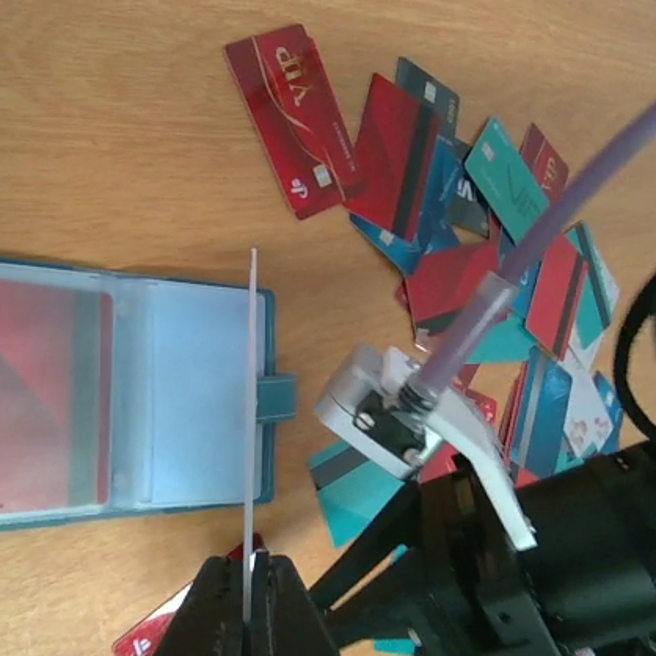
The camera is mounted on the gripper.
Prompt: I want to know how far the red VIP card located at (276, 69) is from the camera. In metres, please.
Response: Roughly 0.308 metres

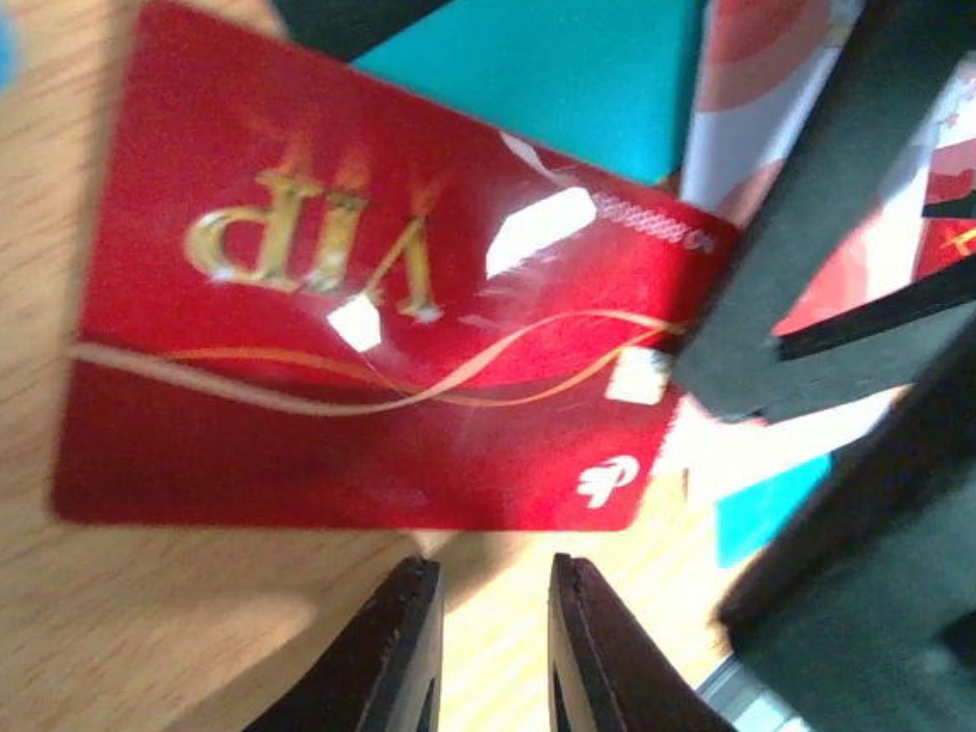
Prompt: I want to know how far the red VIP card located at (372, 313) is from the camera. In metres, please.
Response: Roughly 0.078 metres

